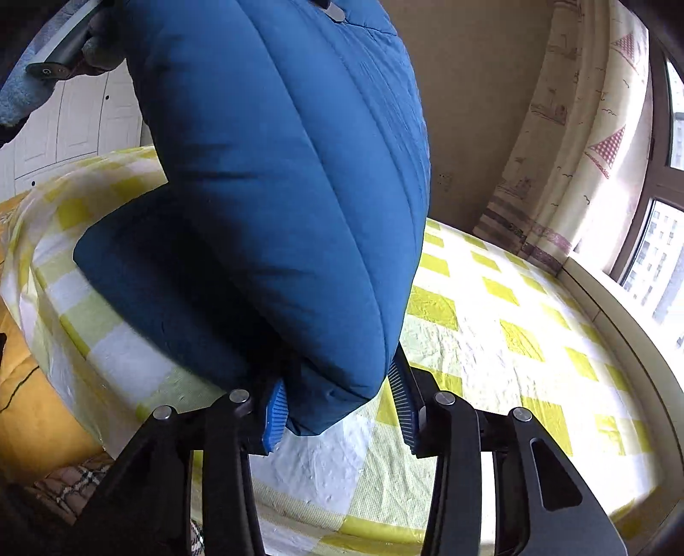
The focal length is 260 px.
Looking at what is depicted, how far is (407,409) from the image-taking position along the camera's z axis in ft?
0.259

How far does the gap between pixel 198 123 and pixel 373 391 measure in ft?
0.327

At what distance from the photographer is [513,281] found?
37.9cm

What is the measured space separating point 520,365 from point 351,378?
195mm

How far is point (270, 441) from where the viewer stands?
67 millimetres

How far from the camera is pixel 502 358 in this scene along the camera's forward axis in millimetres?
195

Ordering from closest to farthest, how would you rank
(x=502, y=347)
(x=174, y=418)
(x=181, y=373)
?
(x=174, y=418) < (x=181, y=373) < (x=502, y=347)

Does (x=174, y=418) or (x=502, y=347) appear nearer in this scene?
(x=174, y=418)

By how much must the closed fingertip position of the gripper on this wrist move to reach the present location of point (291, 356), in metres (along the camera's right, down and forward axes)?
(-0.021, -0.009, -0.036)

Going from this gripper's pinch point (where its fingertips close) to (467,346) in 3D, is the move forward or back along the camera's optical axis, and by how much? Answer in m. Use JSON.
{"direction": "forward", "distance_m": 0.070}

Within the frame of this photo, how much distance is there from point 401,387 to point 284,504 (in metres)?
0.073

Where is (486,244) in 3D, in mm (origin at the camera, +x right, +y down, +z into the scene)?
(319, -86, 531)

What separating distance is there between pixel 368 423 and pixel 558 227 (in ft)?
2.143

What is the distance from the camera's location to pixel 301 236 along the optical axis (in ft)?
0.219

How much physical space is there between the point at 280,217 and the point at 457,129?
1.300m

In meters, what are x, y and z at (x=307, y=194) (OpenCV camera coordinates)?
(-0.009, -0.022, 0.064)

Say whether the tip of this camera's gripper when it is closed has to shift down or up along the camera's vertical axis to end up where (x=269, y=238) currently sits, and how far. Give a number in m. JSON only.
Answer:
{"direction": "up", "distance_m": 0.048}

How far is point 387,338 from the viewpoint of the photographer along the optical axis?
0.087 meters

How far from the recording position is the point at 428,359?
0.582 ft

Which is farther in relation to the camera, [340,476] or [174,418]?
[340,476]

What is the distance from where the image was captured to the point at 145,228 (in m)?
0.143

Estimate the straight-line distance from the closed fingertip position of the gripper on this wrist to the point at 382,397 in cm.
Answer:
3.8

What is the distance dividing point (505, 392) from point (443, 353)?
6.1cm

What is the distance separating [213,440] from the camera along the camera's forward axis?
0.054 meters

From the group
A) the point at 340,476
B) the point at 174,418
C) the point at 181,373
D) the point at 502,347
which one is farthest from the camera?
the point at 502,347

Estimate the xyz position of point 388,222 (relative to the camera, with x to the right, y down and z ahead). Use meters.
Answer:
(0.013, -0.018, 0.079)

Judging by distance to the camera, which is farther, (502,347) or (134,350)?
(502,347)
